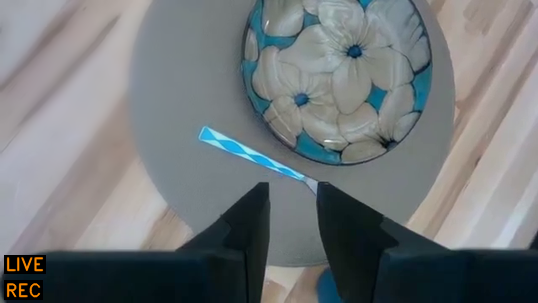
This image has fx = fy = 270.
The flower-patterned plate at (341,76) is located two hundred thirty-two millimetres from the end effector's fingertips.
